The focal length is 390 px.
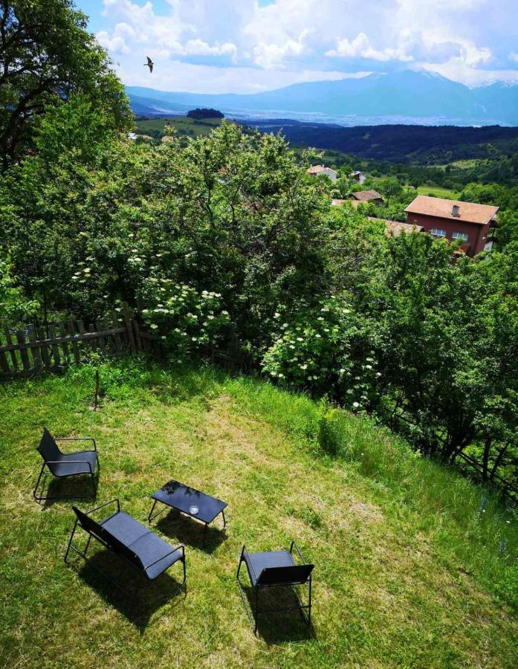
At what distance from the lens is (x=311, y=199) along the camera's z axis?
10141 millimetres

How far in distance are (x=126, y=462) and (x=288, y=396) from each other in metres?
3.38

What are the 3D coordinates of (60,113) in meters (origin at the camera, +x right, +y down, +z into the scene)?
(-9.37, -10.44, 18.55)

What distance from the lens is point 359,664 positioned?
12.2 ft

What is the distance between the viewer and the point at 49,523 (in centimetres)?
458

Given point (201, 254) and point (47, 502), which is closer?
point (47, 502)

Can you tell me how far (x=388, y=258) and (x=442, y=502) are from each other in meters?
7.10

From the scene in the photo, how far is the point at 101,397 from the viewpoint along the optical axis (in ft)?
23.2

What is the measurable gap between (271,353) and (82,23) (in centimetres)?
2859

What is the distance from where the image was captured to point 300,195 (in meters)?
10.3

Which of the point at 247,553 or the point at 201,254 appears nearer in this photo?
the point at 247,553

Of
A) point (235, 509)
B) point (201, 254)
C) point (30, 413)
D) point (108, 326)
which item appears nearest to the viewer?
point (235, 509)

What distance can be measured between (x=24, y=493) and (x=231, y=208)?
26.1 feet

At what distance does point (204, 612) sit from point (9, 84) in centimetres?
3242

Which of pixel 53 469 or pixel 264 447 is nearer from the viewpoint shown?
pixel 53 469

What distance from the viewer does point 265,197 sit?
10.7 m

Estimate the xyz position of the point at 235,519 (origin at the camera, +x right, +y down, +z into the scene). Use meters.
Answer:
(-0.30, 2.37, 5.03)

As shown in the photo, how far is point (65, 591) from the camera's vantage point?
390 centimetres

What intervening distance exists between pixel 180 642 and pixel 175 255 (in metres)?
7.78

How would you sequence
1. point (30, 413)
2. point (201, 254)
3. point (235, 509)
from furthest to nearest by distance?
point (201, 254), point (30, 413), point (235, 509)

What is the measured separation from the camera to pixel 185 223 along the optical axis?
9984 mm

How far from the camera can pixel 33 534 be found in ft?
14.5

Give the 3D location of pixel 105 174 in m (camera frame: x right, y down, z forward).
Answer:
(-4.49, -4.69, 11.51)
